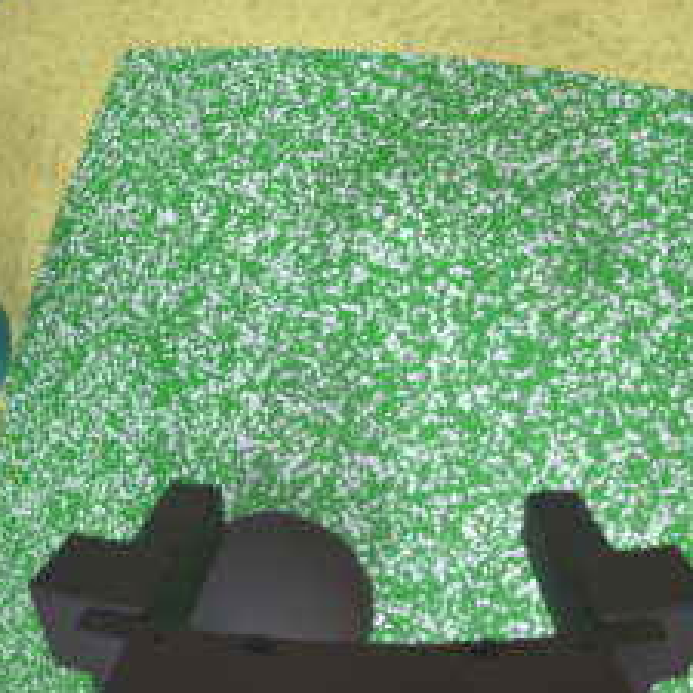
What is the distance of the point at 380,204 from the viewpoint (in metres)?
0.236

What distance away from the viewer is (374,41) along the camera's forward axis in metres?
0.253

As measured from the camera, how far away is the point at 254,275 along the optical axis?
0.247 meters

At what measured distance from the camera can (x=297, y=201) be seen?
0.810ft

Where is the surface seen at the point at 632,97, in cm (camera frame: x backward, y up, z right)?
(-21.4, 10.3, 11.9)

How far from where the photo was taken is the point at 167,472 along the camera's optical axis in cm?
24.3

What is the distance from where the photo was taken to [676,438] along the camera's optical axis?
19.0 cm

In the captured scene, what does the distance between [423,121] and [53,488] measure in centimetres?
23.9

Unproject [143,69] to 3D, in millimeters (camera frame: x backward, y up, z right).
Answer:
(-289, 148, -114)

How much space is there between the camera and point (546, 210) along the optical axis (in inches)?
8.54

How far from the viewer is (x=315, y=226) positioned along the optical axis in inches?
9.55

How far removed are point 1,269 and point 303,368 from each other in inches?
7.56
